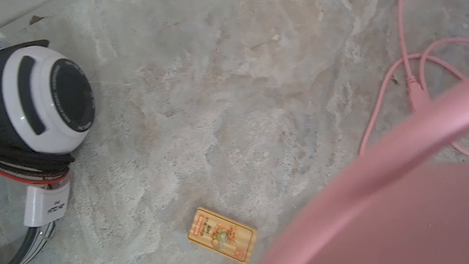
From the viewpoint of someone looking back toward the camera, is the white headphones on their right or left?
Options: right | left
right
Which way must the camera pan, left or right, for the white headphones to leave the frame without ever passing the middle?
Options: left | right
right
